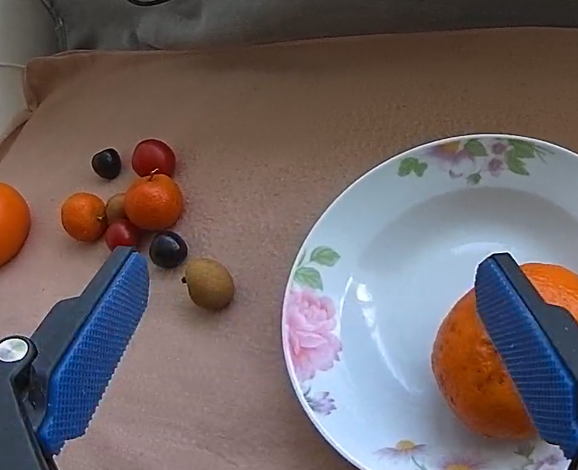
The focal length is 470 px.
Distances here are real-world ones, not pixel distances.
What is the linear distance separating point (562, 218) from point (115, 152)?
333 millimetres

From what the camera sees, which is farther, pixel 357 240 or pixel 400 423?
pixel 357 240

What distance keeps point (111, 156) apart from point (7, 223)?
0.11m

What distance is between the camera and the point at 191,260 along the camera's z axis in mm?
300

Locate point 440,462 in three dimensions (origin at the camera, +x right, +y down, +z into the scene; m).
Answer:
(0.060, 0.097, 0.170)

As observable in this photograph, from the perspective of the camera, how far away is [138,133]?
390mm

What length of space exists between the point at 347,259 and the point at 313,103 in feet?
0.47

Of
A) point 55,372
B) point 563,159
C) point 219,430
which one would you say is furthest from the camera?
point 219,430

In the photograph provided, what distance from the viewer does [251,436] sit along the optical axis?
22.2 centimetres

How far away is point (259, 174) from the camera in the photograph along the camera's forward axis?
316 mm

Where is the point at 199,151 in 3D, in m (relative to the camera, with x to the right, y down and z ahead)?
(-0.070, -0.063, 0.351)

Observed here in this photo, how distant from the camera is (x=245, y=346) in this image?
0.25 metres

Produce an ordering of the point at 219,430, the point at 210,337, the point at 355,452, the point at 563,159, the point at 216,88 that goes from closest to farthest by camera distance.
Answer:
1. the point at 355,452
2. the point at 563,159
3. the point at 219,430
4. the point at 210,337
5. the point at 216,88

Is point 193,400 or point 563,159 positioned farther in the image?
point 193,400

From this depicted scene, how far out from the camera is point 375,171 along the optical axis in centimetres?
24.5

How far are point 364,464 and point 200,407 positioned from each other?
0.10 meters

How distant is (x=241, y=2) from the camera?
0.33m

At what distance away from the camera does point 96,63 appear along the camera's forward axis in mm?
455

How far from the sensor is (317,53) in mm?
351

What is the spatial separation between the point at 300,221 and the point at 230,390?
0.11m

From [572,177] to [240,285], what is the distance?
19.4cm

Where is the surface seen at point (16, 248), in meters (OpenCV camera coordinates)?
(-0.236, 0.024, 0.358)
